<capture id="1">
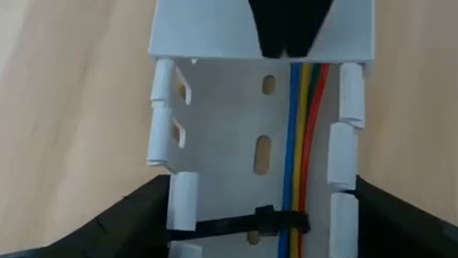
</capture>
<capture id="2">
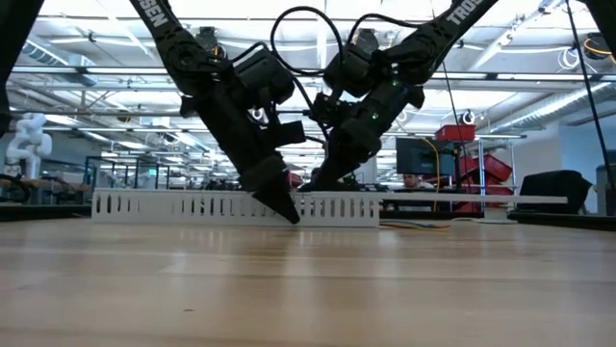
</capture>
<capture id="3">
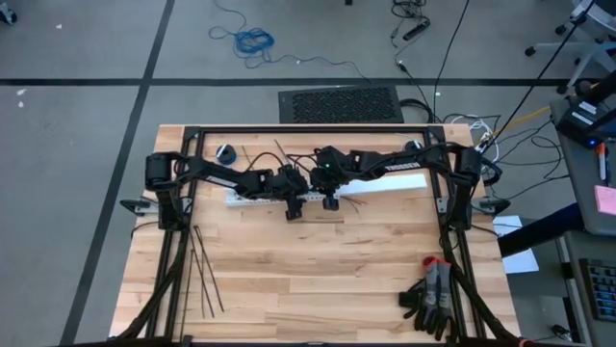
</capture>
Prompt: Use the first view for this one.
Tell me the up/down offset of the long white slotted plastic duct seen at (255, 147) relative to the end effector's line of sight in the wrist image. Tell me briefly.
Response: 0.8 cm up.

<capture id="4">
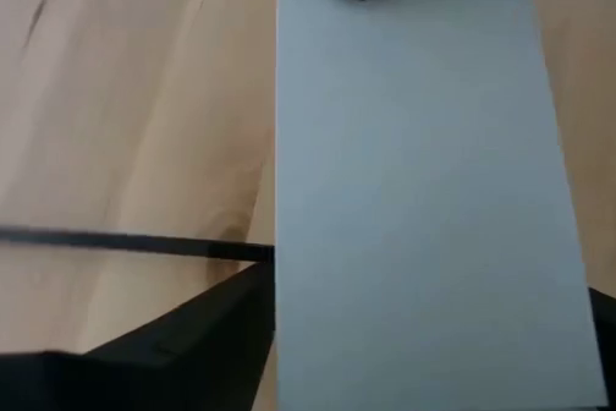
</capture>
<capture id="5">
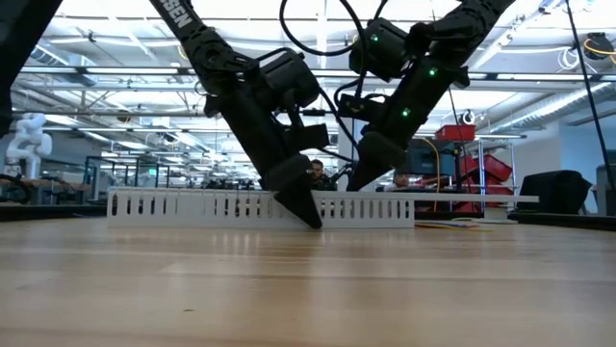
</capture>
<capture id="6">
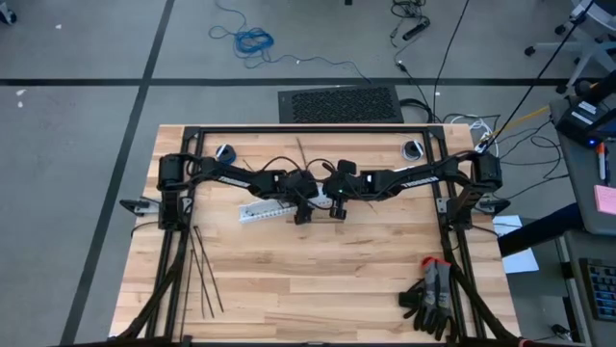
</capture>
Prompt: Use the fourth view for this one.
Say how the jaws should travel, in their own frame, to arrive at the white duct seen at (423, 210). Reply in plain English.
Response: To get to the white duct seen at (423, 210): 0.1 cm to the right, 3.1 cm up and 2.8 cm back.

